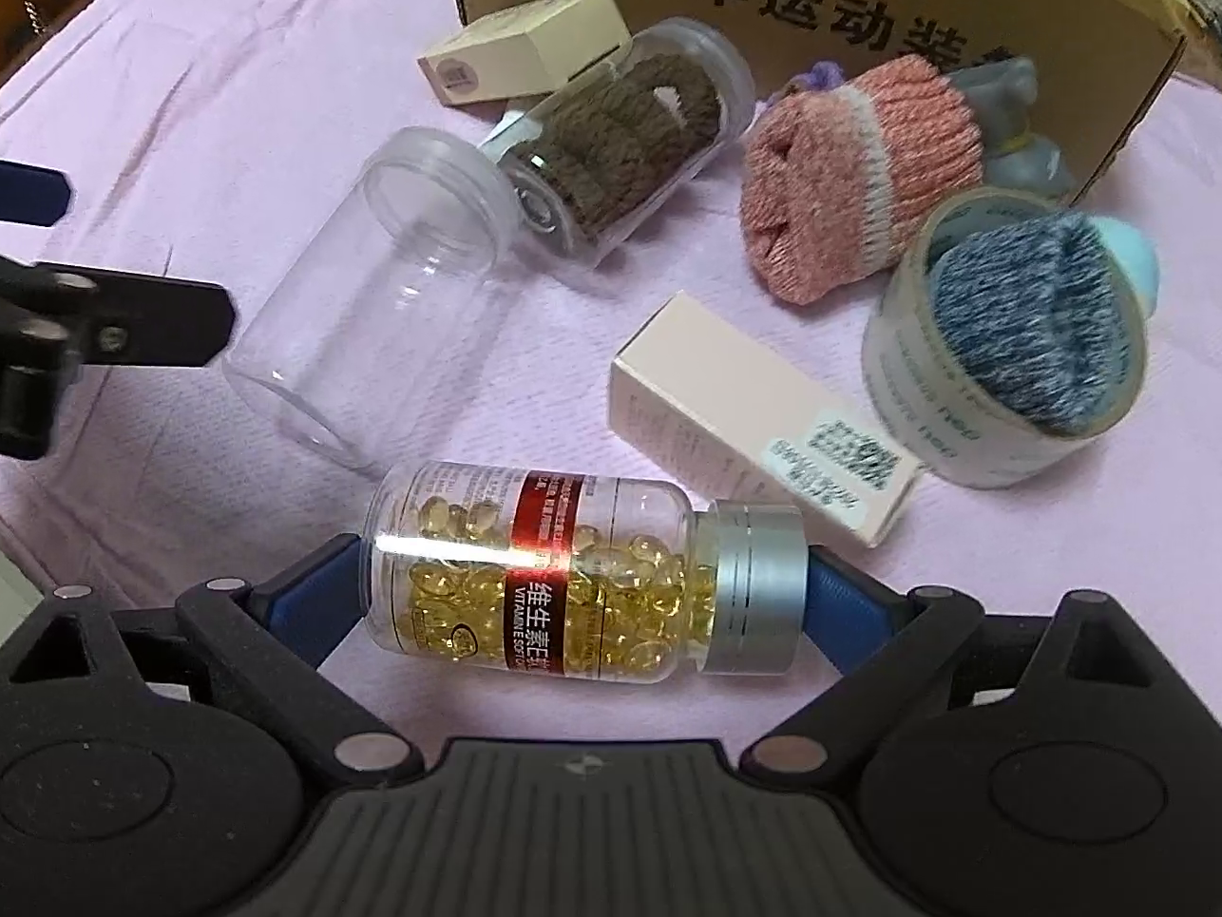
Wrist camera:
the jar at 488,565 real width:
4cm
depth at the pink cloth at 214,106:
28cm
